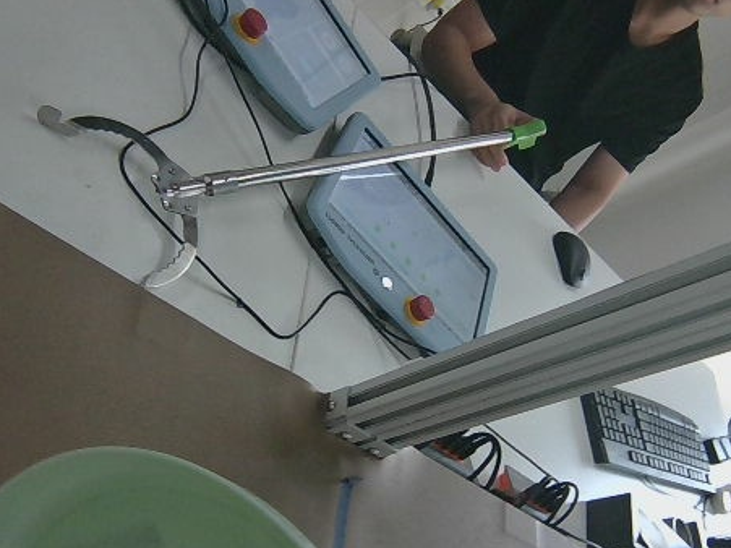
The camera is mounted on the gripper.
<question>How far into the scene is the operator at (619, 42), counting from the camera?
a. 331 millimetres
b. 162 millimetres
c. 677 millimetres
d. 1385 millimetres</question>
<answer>d</answer>
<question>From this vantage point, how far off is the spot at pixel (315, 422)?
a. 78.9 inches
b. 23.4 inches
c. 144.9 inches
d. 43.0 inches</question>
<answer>b</answer>
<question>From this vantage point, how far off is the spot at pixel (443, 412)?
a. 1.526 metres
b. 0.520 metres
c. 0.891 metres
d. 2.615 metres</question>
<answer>b</answer>
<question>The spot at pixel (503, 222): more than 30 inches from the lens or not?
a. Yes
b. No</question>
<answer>a</answer>
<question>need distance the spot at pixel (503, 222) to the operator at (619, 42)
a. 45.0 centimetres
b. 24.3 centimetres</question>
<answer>a</answer>
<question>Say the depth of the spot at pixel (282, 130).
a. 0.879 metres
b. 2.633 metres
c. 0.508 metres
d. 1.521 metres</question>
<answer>a</answer>
